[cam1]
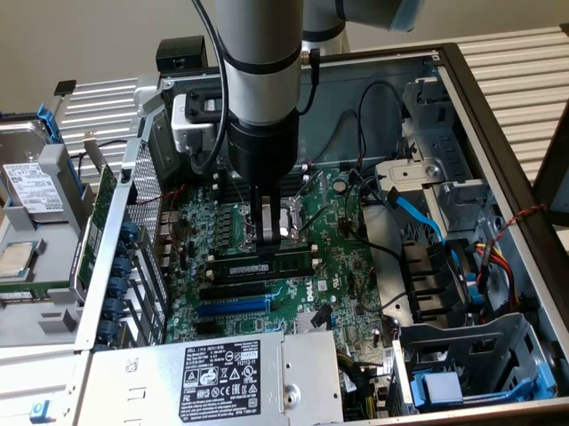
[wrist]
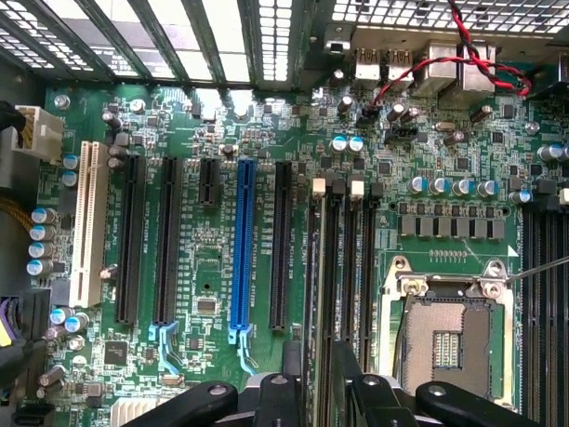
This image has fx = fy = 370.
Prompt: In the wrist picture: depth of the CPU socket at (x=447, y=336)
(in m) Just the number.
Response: 0.202

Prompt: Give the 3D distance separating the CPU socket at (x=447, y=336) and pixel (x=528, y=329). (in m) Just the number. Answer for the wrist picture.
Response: 0.047

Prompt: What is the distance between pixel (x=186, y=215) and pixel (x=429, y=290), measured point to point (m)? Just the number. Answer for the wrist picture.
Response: 0.143

